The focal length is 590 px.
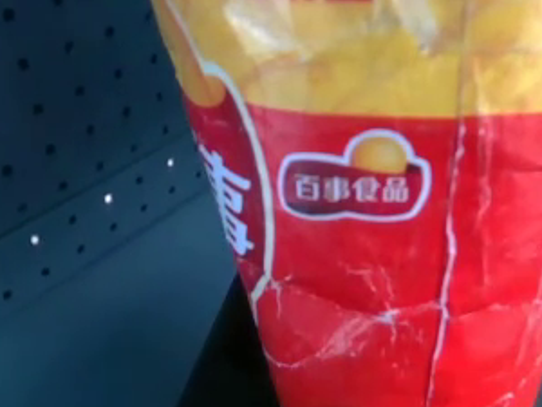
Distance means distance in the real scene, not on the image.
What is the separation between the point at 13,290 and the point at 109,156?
9.0cm

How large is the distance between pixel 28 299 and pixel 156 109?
131mm

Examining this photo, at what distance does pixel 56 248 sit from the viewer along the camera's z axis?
350 millimetres

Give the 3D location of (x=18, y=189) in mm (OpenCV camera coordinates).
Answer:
(-128, -7, 317)

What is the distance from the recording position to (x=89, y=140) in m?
0.338

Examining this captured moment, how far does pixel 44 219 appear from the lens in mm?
336

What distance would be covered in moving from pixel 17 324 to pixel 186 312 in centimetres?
9.1

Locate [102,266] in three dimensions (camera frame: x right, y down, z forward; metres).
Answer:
(-0.102, 0.039, 0.372)

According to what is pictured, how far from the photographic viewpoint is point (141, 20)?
330 millimetres

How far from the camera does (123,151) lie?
1.180 feet

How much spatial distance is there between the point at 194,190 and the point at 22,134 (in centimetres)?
13.5

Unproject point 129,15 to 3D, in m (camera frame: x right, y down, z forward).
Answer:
(-0.073, -0.098, 0.322)

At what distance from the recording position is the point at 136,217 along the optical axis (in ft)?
1.275

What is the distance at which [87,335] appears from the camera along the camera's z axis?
336 millimetres

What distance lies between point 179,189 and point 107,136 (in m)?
0.075

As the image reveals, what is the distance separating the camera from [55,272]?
1.166 feet

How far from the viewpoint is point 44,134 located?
0.315 m

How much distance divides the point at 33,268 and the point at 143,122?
0.104m
